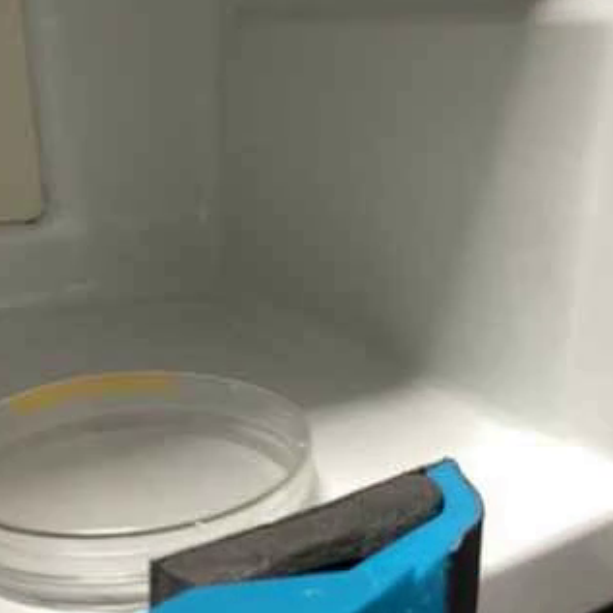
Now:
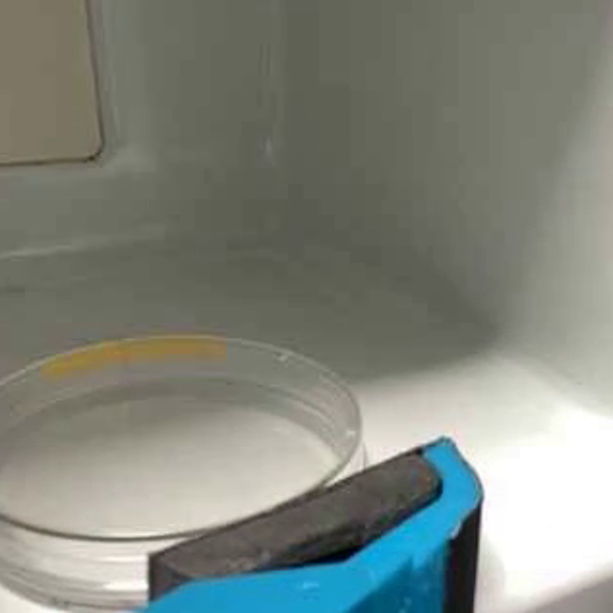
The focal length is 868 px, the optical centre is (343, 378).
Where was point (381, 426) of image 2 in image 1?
[327, 446]
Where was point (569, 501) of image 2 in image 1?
[492, 500]
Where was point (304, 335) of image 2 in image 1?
[246, 374]
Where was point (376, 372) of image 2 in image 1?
[314, 403]
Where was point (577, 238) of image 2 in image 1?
[487, 278]
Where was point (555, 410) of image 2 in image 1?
[476, 429]
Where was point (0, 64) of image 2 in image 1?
out of view
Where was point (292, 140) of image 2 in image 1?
[225, 201]
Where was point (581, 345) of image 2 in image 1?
[495, 370]
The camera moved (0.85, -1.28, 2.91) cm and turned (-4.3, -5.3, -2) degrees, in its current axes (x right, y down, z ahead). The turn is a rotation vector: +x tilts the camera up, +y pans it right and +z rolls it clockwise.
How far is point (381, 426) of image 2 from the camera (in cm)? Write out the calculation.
In image 1: (327, 446)
Lens distortion: small
With the camera's turn undone = (327, 446) rotated by (4.3, 5.3, 2) degrees = (406, 382)
Shift in y = 382 − 426 = -44 px
Pixels from centre = 382 − 378 = 4 px
Depth = (focal length × move down − pixels from centre × move ahead) ÷ shift = (868 × (-1.28) − 4 × 2.91) ÷ (-44) = (-1111.04 − 11.64) ÷ (-44) = -1122.68 ÷ (-44) = 25.5 cm
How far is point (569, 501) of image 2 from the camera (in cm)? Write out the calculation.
In image 1: (492, 500)
Lens distortion: small
With the camera's turn undone = (492, 500) rotated by (4.3, 5.3, 2) degrees = (571, 442)
Shift in y = 442 − 501 = -59 px
Pixels from centre = 442 − 378 = 64 px
Depth = (focal length × move down − pixels from centre × move ahead) ÷ shift = (868 × (-1.28) − 64 × 2.91) ÷ (-59) = (-1111.04 − 186.24) ÷ (-59) = -1297.28 ÷ (-59) = 22.0 cm
